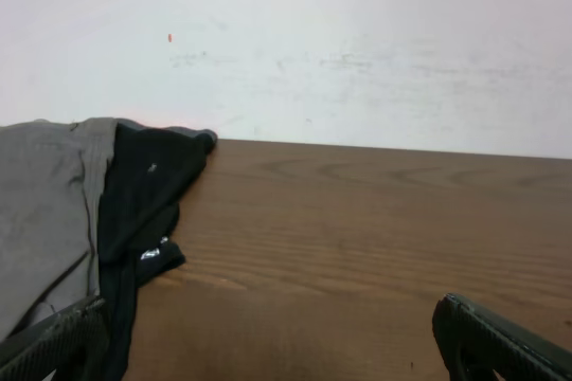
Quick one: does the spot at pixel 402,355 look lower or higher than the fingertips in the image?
The spot at pixel 402,355 is lower in the image.

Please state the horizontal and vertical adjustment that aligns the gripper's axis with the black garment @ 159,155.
The gripper should go 163 mm left and 98 mm down.

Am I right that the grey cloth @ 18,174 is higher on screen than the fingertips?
Yes.

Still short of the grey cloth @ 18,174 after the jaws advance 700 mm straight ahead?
no

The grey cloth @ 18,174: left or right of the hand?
From what I can see, left.

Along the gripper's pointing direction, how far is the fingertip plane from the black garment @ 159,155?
The black garment @ 159,155 is 392 mm ahead.

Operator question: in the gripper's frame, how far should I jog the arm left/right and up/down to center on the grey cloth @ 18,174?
To center the grey cloth @ 18,174 on the tool axis, the gripper moves 288 mm left and 80 mm down.

